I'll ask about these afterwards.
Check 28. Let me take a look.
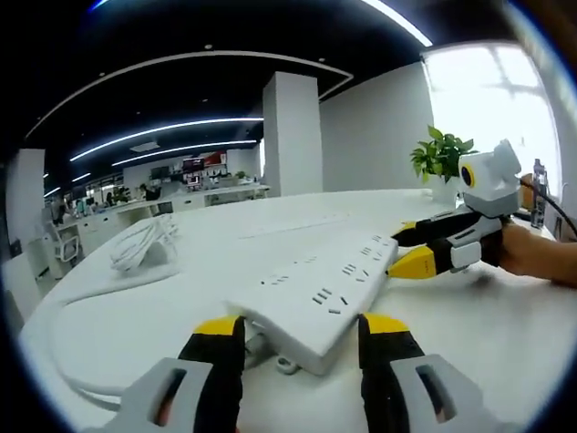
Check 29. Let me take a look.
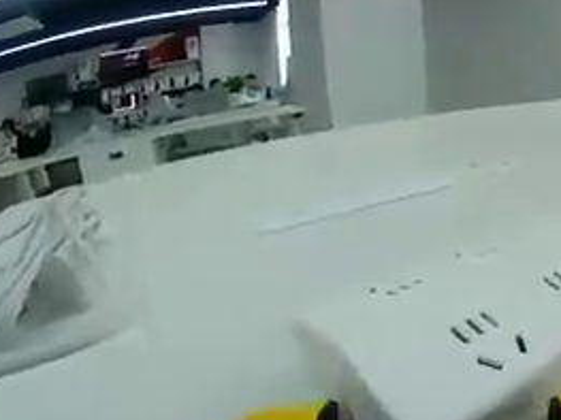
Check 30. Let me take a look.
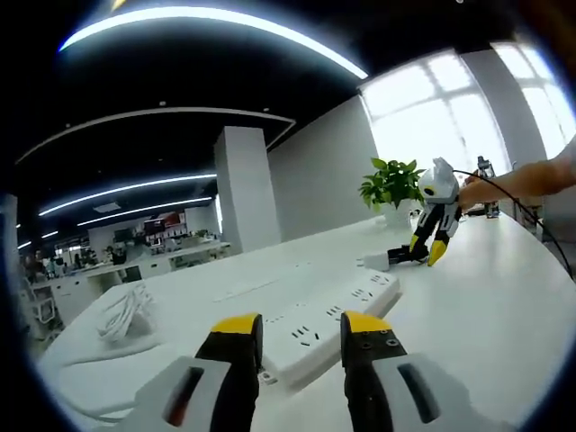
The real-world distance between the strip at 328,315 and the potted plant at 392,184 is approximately 32 inches.
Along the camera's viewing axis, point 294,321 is 7 inches out.
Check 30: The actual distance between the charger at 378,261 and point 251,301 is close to 9 inches.
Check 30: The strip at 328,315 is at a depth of 7 inches.
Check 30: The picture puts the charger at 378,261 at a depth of 13 inches.
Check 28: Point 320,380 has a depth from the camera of 3 inches.
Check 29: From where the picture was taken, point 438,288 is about 5 inches away.
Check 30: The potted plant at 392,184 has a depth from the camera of 32 inches.
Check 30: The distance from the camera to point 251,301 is 12 inches.
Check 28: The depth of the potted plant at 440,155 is 24 inches.
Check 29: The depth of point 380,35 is 107 inches.
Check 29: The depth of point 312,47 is 111 inches.
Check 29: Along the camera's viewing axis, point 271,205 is 16 inches out.
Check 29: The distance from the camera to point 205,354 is 8 inches.
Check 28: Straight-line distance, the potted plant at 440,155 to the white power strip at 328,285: 34 inches.
